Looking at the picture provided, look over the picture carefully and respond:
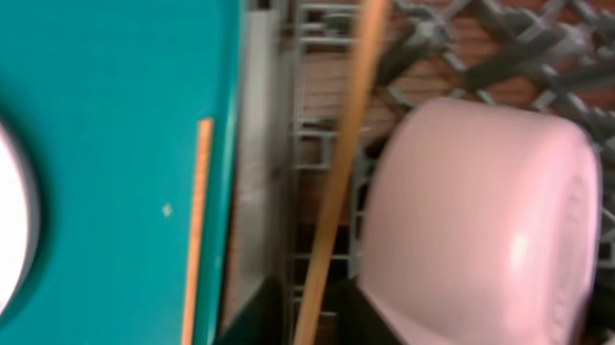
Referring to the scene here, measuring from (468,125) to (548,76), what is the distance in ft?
0.394

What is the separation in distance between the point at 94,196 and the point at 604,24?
0.311 meters

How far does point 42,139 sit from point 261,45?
14.7 cm

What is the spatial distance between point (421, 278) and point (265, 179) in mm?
126

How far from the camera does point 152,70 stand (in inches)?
8.14

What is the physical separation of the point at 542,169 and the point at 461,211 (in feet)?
0.085

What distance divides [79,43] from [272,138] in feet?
0.427

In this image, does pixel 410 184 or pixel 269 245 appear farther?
pixel 269 245

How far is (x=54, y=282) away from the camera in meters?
0.215

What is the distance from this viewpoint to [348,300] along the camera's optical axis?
8.0 centimetres

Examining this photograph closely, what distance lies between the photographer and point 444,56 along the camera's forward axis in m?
0.199

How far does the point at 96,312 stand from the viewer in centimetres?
21.6

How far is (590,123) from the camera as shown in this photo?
0.196m

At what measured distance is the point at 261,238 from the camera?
211 mm

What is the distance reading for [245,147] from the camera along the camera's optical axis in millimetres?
207

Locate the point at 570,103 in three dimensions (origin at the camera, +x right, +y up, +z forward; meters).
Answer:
(0.151, 0.040, 0.195)

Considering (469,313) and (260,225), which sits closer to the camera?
(469,313)

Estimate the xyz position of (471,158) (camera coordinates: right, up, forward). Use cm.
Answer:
(5.0, 0.4, 10.4)

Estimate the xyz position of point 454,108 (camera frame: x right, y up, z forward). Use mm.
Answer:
(53, 23, 122)

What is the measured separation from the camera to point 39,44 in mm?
207

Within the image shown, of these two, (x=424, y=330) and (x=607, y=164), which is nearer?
(x=424, y=330)
